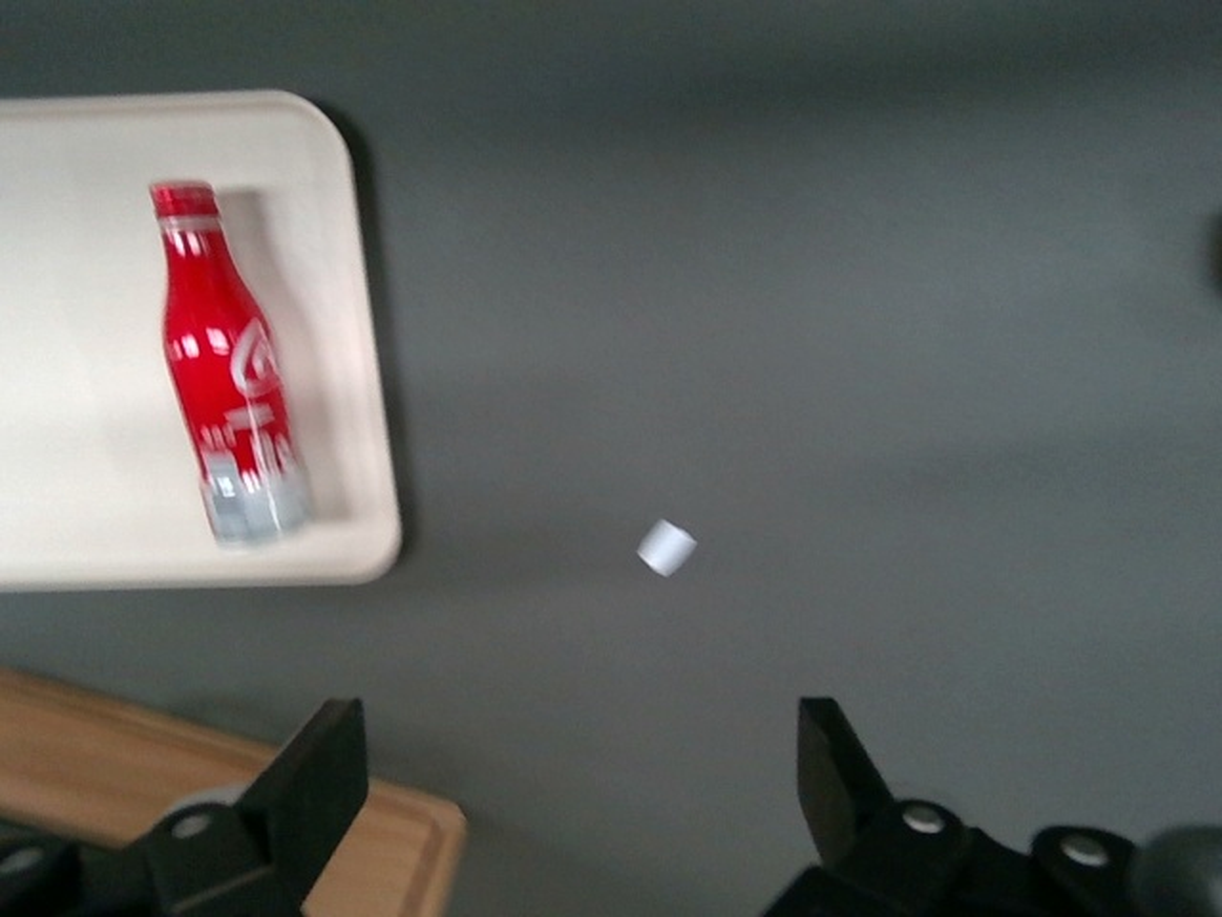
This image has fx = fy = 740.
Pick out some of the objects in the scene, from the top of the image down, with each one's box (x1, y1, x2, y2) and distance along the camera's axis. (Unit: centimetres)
1. white tray: [0, 92, 399, 588], 43.1 cm
2. red bottle: [151, 181, 309, 544], 35.9 cm
3. small white cube: [638, 520, 697, 577], 44.1 cm
4. brown wooden board: [0, 669, 466, 917], 41.6 cm

